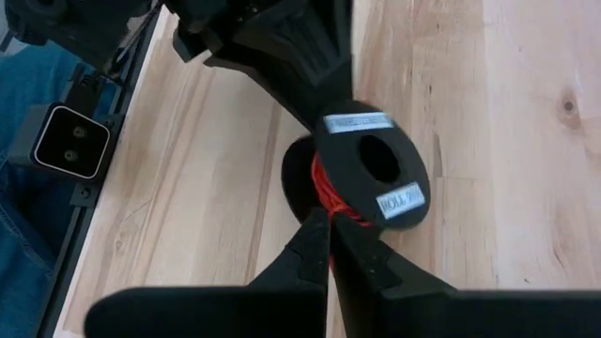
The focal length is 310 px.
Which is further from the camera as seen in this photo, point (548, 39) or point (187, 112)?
point (187, 112)

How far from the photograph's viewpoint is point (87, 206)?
233mm

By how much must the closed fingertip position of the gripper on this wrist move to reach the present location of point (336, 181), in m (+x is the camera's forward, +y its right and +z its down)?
(0.015, 0.004, -0.014)

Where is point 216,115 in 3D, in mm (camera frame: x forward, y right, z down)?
(231, -65, -42)

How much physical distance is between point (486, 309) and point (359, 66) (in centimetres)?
19.9

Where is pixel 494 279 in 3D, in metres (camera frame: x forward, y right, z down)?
(0.153, 0.097, 0.055)

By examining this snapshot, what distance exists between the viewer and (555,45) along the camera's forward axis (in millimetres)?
182

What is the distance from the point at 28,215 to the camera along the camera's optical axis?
1.843ft

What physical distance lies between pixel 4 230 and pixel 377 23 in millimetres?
593

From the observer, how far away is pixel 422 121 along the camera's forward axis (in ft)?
0.618

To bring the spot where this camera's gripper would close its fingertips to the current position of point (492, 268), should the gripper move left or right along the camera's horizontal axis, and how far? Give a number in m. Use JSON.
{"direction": "right", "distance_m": 0.087}

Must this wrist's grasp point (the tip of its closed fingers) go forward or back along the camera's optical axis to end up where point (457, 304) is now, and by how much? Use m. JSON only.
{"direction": "back", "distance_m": 0.073}

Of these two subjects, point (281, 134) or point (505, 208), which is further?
point (281, 134)

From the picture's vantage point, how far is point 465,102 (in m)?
0.185

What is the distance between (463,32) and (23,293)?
21.26 inches

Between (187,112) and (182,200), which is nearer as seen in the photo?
(182,200)

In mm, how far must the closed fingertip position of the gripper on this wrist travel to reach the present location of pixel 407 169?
53

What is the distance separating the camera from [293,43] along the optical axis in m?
0.129

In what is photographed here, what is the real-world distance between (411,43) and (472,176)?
0.326ft

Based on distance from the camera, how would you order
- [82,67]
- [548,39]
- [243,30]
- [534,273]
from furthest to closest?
1. [82,67]
2. [548,39]
3. [534,273]
4. [243,30]

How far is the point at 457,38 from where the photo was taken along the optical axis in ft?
0.655

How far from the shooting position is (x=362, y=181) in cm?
12.7

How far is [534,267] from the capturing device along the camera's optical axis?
0.492 ft

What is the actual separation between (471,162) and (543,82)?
6.5cm

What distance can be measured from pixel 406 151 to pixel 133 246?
192mm

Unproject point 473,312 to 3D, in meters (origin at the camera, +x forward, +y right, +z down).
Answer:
(0.036, 0.021, 0.017)

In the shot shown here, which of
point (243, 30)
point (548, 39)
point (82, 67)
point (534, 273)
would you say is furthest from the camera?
point (82, 67)
